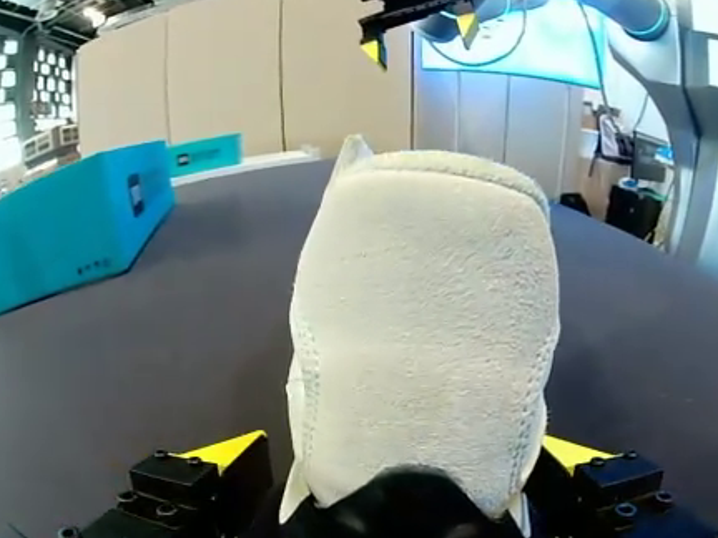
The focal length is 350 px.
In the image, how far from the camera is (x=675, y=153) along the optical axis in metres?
0.510

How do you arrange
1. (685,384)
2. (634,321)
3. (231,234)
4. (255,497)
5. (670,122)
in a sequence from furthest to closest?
(670,122) > (231,234) > (634,321) > (685,384) > (255,497)

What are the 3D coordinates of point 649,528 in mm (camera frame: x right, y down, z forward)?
(53, 48, 34)

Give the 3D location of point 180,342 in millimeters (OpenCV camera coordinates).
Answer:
(-126, 48, 220)

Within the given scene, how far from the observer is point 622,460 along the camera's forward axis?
0.190 ft

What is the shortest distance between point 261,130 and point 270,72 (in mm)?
383

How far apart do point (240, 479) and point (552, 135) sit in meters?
2.973

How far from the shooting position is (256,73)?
1.898m

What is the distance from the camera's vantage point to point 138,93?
181.0cm

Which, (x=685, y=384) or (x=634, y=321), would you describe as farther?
(x=634, y=321)

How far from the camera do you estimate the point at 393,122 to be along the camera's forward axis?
211.3cm

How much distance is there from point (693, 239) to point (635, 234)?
1.941 m

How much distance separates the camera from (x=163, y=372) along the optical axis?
7.53 inches

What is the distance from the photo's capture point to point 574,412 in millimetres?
143

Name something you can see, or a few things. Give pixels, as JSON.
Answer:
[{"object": "white shoe", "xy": [427, 313]}]

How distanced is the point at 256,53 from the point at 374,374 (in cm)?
234.3

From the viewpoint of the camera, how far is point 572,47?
1375mm

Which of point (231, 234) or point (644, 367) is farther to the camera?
point (231, 234)
